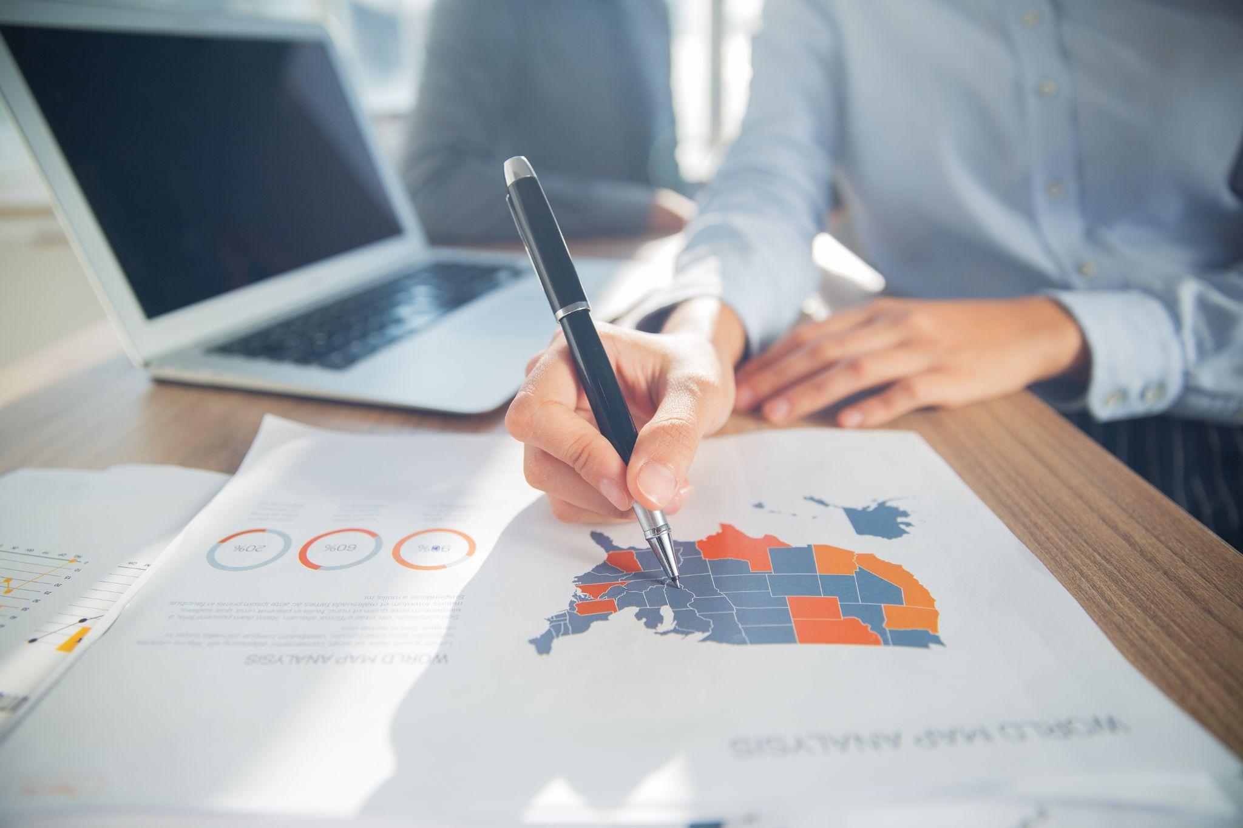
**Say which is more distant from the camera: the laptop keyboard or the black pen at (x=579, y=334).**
The laptop keyboard is the more distant one.

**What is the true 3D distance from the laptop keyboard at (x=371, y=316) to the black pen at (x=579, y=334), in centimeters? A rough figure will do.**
19cm

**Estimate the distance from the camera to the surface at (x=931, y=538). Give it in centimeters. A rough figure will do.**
Approximately 25cm.

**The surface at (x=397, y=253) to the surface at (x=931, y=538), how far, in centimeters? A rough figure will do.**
Roughly 38cm in a straight line.

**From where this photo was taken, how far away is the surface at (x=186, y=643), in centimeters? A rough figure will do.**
It's 21cm away.

